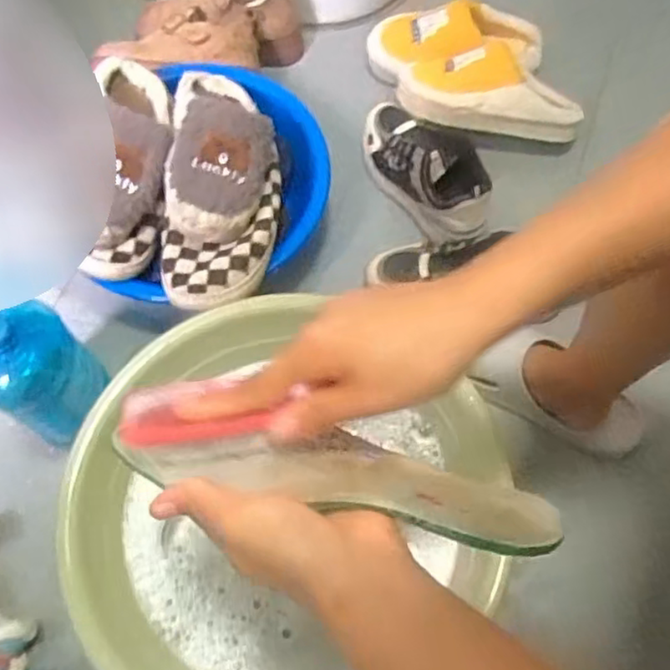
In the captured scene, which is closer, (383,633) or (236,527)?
(383,633)

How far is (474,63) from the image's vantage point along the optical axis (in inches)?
34.56

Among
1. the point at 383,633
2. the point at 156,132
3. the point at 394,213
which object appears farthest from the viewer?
the point at 394,213

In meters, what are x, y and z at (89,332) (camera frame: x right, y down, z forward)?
(-0.306, -0.003, 0.823)

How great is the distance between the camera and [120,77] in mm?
768

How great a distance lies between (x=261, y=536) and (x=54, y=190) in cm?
66.5

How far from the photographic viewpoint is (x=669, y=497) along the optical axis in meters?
0.751

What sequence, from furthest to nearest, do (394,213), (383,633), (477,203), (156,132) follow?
(394,213), (477,203), (156,132), (383,633)

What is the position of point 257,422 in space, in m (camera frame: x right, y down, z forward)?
(-0.040, 0.046, 0.340)

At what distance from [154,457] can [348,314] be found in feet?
0.416

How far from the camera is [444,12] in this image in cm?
91.1

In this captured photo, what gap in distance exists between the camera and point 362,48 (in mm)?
974

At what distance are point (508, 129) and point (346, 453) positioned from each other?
0.643 meters

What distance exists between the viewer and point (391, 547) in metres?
0.287

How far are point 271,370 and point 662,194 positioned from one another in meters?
0.204

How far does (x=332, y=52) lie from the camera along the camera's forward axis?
3.251 ft

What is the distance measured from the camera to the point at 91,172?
2.641ft

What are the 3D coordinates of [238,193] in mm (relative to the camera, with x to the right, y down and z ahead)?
(-103, -151, 711)

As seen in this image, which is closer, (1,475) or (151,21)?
(1,475)

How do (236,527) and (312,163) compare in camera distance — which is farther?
(312,163)

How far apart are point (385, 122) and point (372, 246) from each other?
164mm

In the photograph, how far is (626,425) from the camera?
73.7 centimetres

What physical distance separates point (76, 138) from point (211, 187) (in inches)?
7.77
